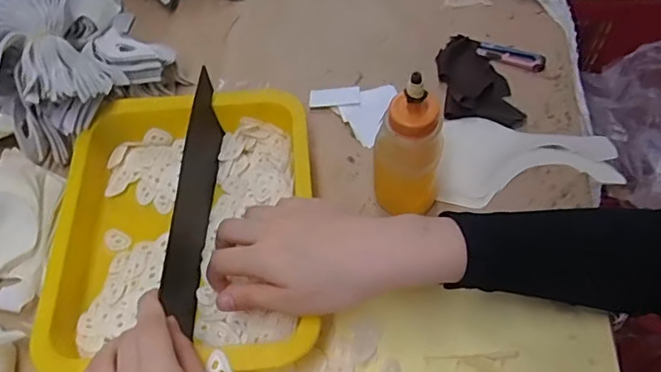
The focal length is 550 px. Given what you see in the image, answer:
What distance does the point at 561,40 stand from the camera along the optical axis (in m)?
0.594

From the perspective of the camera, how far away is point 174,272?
1.354 feet

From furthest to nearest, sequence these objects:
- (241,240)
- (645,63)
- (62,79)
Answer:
1. (645,63)
2. (62,79)
3. (241,240)

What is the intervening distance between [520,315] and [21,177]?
1.382 feet

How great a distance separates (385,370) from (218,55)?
1.266 feet

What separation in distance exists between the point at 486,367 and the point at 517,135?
22.2 centimetres

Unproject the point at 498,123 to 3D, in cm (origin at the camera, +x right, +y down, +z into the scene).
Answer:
(15.6, -5.7, 51.1)

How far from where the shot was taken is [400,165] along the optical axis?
1.342ft

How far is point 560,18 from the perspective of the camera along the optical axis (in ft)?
1.976

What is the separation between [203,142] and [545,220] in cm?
28.5

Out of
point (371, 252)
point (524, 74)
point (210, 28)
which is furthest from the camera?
point (210, 28)

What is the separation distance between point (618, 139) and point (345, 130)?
0.534 metres

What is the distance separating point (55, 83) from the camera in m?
0.437

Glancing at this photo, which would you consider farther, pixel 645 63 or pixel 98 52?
pixel 645 63

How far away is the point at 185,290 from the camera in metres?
0.411

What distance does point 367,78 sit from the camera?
56.2 cm

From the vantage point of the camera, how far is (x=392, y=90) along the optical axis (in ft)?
1.782

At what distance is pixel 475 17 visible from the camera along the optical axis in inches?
23.89

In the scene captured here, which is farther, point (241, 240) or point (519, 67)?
point (519, 67)

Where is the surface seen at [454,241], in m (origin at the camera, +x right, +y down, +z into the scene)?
(0.079, 0.036, 0.348)

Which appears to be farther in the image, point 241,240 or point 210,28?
point 210,28

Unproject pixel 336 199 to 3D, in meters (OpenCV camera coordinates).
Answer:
(0.005, 0.011, 0.467)

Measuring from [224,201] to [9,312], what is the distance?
7.19 inches
